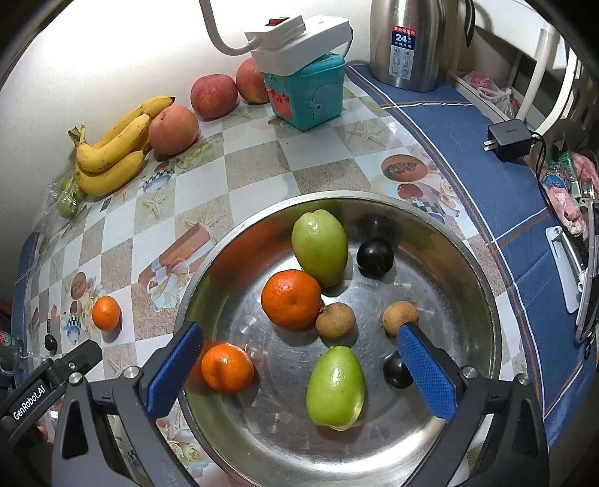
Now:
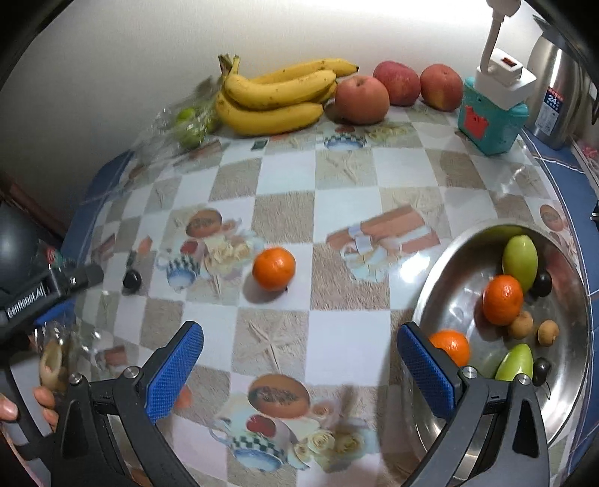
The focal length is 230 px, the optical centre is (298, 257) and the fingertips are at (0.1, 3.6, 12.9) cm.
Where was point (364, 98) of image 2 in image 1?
[165, 131]
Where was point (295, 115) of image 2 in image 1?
[123, 169]
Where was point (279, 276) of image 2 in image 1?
[104, 319]
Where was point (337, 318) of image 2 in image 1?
[150, 344]
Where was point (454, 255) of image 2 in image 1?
[209, 268]
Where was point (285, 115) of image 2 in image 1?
[115, 172]
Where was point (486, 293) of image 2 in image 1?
[261, 297]
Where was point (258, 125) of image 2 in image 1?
[102, 186]
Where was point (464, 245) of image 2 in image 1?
[225, 252]
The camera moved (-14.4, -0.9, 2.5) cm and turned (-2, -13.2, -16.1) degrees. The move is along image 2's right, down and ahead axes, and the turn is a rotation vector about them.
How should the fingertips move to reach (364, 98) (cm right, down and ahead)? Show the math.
Same point in image 1: (165, 131)
Lens distortion: too large to triangulate
Estimated depth ≈ 22.0 cm
Right of the camera ≈ 7.9 cm
Down from the camera ≈ -19.1 cm
Offset = (right, down, depth) - fingertips = (7.9, -19.1, 22.0) - (0.1, 3.6, 12.9) = (7.8, -22.7, 9.1) cm
Between the fingers? no
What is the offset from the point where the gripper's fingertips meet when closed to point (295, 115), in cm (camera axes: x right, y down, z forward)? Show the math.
Same point in image 1: (123, 169)
Lens distortion: too large to triangulate
Estimated depth ≈ 26.0 cm
Right of the camera ≈ -0.3 cm
Down from the camera ≈ -18.6 cm
Offset = (right, down, depth) - fingertips = (-0.3, -18.6, 26.0) - (0.1, 3.6, 12.9) = (-0.4, -22.2, 13.1) cm
Between the fingers? no
